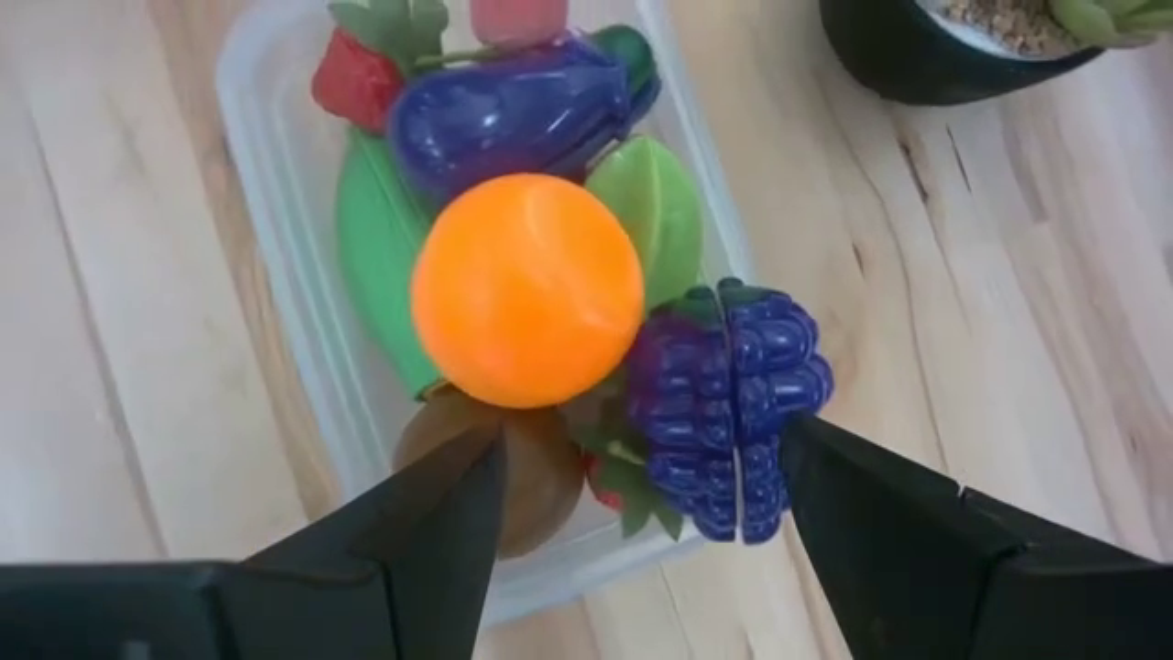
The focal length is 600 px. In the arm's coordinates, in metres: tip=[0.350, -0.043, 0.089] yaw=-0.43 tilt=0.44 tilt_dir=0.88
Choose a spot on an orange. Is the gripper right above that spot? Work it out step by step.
Orange: at (526, 288)
Where the gripper would land: (610, 418)
Gap right in the picture ≈ -0.023 m
Gap up in the picture ≈ 0.028 m
Picture right, in the arm's axes = (cos(yaw), sin(yaw)) = (cos(-0.43), sin(-0.43)) = (0.909, -0.417)
Picture up, in the arm's axes = (-sin(yaw), cos(yaw)) = (0.417, 0.909)
Move = gap right × picture right + gap up × picture up = -0.023 × (0.909, -0.417) + 0.028 × (0.417, 0.909) = (-0.009, 0.035) m
New position = tip + move = (0.350, -0.043) + (-0.009, 0.035) = (0.341, -0.008) m
Length of the move = √((-0.009)² + 0.035²) = 0.036 m
Lined up (within 0.02 m)? 0.036 ≥ 0.02, so no
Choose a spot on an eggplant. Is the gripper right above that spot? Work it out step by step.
Eggplant: at (515, 114)
Where the gripper would land: (610, 418)
Gap right in the picture ≈ -0.025 m
Gap up in the picture ≈ 0.072 m
Picture right, in the arm's axes = (cos(yaw), sin(yaw)) = (cos(-0.43), sin(-0.43)) = (0.909, -0.417)
Picture up, in the arm's axes = (-sin(yaw), cos(yaw)) = (0.417, 0.909)
Move = gap right × picture right + gap up × picture up = -0.025 × (0.909, -0.417) + 0.072 × (0.417, 0.909) = (0.007, 0.076) m
New position = tip + move = (0.350, -0.043) + (0.007, 0.076) = (0.357, 0.033) m
Length of the move = √(0.007² + 0.076²) = 0.076 m
Lined up (within 0.02 m)? 0.076 ≥ 0.02, so no
